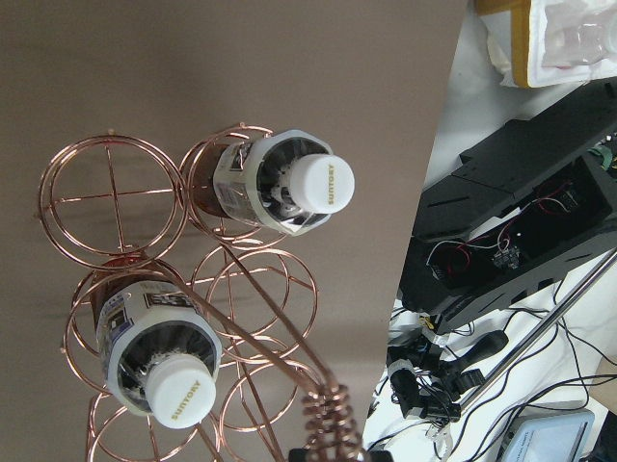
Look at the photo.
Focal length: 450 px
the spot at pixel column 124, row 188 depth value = 41.2cm
